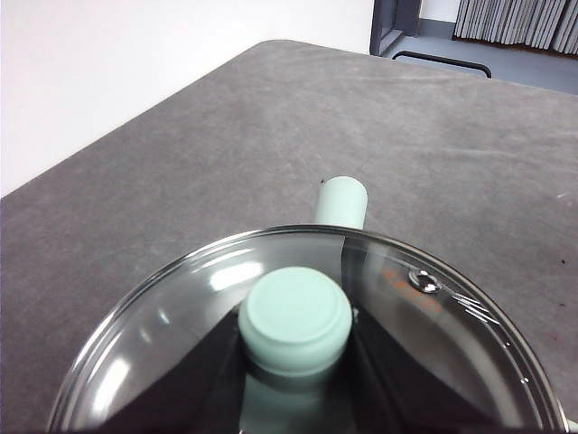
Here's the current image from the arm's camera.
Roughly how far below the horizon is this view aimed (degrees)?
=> 42
